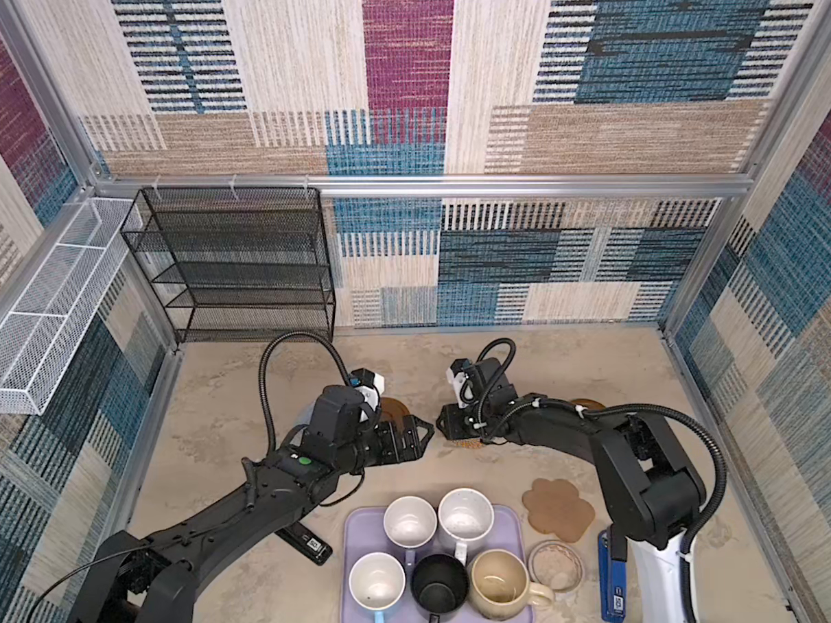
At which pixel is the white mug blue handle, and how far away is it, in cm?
(377, 580), 84.9 cm
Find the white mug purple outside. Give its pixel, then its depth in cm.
(410, 523), 90.0 cm
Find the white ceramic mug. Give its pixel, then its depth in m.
(466, 516), 0.911 m
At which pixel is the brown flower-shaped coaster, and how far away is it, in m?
(555, 507), 0.934 m
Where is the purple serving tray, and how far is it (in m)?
(364, 530), 0.913 m
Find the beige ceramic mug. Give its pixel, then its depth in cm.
(500, 588), 84.5 cm
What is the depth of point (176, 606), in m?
0.428
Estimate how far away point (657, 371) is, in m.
1.145
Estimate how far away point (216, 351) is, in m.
1.223
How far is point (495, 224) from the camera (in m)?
1.065
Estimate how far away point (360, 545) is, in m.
0.902
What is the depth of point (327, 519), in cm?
93.3
